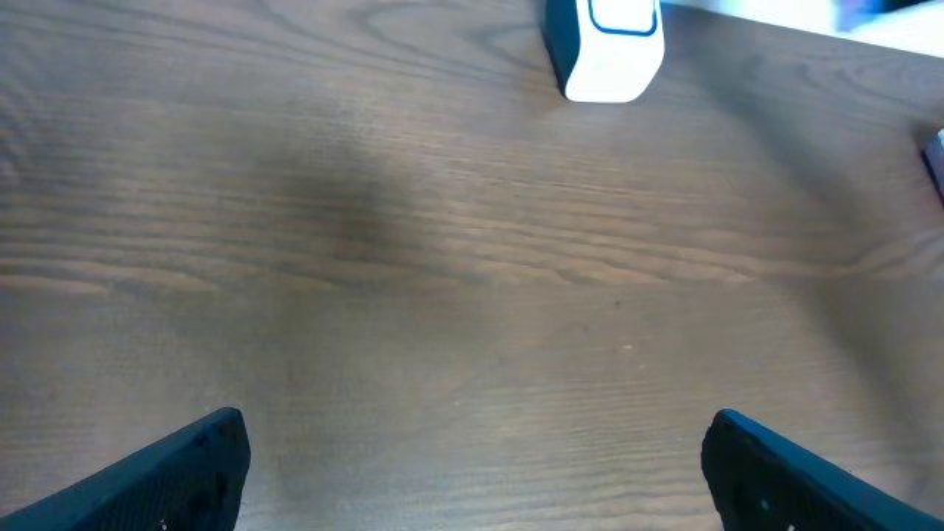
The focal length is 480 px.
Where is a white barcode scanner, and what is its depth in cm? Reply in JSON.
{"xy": [605, 42], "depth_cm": 40.3}
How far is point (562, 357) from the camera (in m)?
0.35
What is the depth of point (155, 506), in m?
0.07
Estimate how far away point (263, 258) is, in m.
0.32
